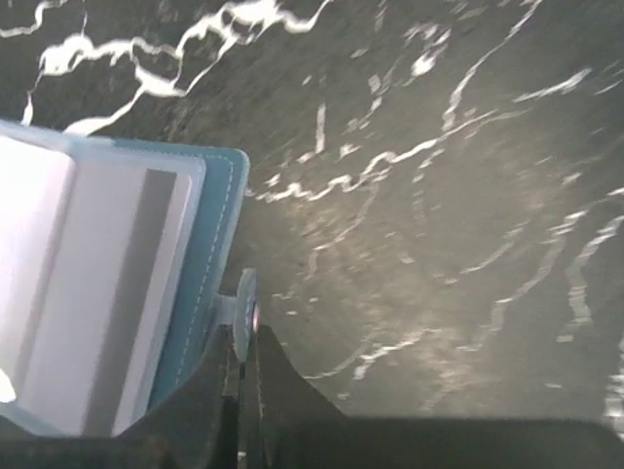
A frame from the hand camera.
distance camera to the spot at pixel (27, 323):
7.4 in
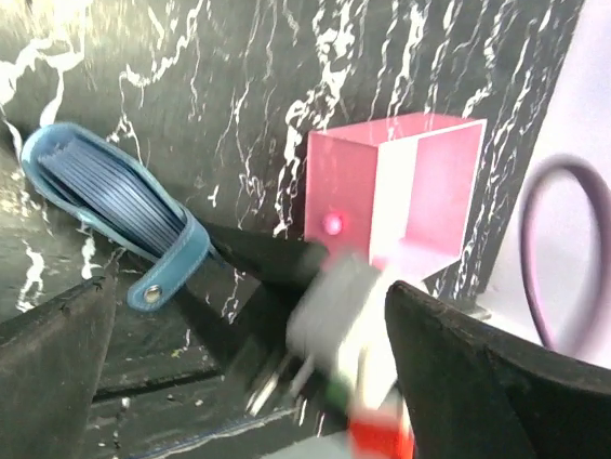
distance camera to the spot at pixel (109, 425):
13.9 in
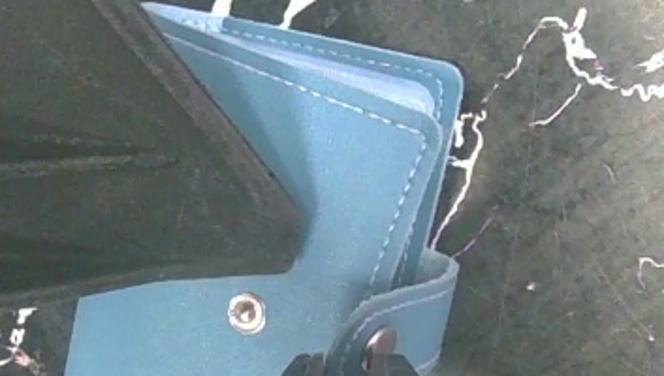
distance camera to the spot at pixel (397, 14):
7.2 in
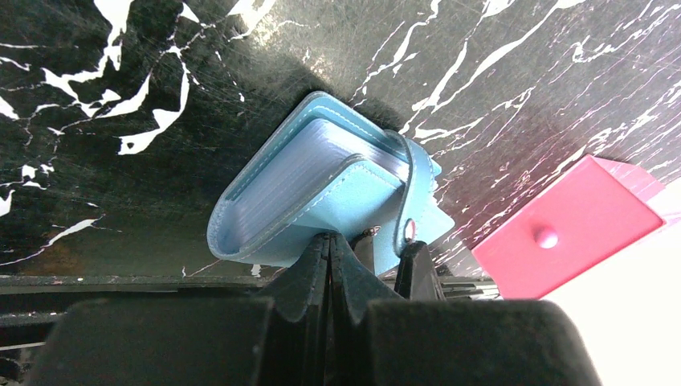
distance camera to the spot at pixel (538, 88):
7.0 in
